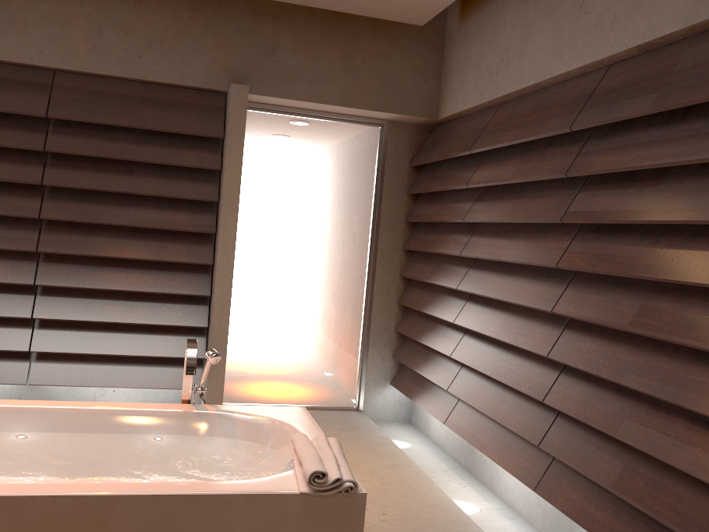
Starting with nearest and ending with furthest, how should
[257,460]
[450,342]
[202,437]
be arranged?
1. [257,460]
2. [202,437]
3. [450,342]

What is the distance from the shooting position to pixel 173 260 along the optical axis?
4.06m

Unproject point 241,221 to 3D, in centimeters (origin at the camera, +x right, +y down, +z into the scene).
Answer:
(-74, -29, 450)

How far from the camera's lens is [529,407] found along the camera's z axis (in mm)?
3114

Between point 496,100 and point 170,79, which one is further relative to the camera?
point 170,79

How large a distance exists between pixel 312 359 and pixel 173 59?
2104 mm

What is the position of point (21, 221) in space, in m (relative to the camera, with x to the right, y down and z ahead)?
(-1.90, -0.25, 3.91)

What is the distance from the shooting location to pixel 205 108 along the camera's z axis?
4140 mm

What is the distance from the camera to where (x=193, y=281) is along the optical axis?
163 inches

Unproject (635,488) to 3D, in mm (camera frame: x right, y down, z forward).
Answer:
(945, 749, 2347)

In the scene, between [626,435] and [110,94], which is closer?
[626,435]

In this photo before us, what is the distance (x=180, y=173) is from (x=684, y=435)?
9.94 feet

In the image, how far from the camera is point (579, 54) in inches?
117

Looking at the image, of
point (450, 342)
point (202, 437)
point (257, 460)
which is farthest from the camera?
point (450, 342)

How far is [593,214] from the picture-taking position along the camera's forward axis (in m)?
2.67

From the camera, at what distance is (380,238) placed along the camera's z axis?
15.5ft

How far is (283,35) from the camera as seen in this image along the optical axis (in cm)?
422

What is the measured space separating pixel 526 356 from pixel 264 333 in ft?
6.45

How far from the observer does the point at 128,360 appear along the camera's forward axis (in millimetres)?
4103

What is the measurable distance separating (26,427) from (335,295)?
8.32ft

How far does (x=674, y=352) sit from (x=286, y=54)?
290 cm

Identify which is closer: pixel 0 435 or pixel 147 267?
pixel 0 435

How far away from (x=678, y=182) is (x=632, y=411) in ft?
2.63
